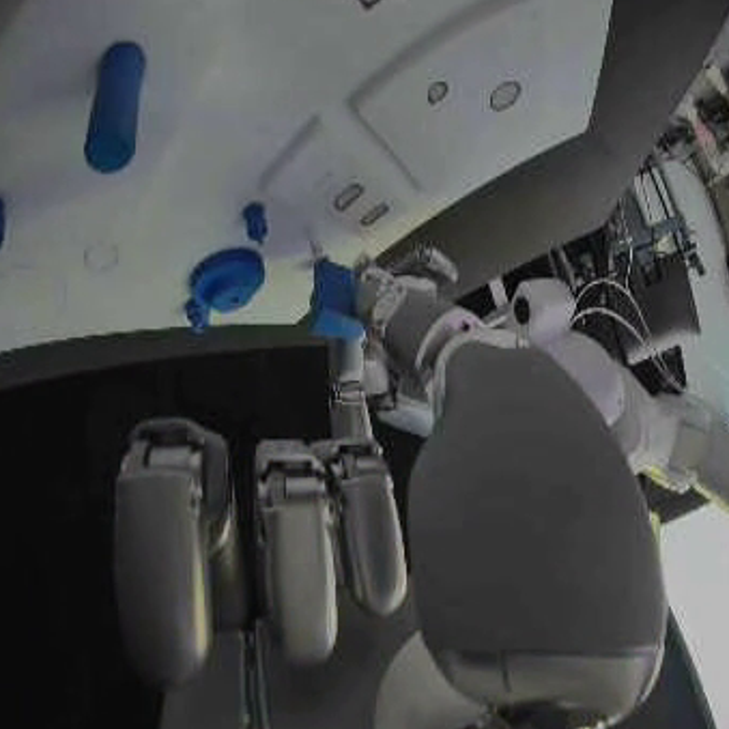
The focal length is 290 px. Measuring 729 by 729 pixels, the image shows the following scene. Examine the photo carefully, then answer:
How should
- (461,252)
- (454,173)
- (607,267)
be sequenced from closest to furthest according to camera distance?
1. (454,173)
2. (461,252)
3. (607,267)

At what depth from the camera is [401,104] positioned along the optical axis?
0.461 ft

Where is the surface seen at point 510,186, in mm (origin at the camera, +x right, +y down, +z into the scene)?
(152, -161, 271)

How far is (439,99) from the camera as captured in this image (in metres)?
0.143

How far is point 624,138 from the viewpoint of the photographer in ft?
0.673

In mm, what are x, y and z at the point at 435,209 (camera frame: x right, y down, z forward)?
(67, -125, 271)

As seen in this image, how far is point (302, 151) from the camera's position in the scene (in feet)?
0.501

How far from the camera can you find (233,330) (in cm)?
35.5

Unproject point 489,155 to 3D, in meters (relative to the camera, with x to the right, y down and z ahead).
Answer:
(0.098, -0.143, 0.207)

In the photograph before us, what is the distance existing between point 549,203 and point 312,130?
13.53 inches

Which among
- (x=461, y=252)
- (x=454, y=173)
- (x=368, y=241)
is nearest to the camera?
(x=454, y=173)

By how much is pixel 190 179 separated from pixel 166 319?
0.142 m

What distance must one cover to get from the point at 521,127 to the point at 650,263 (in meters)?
1.396

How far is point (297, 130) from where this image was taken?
0.144 m

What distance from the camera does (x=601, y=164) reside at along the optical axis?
25.4 centimetres

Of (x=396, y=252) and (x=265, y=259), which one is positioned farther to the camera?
(x=396, y=252)

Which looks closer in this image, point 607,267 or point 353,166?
point 353,166

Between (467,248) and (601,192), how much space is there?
0.233 m

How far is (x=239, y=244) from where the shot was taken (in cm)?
21.1

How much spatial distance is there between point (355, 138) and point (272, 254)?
11.5 cm

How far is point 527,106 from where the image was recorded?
15.7cm

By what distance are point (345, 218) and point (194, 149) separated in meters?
0.129

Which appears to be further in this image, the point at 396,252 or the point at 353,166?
the point at 396,252
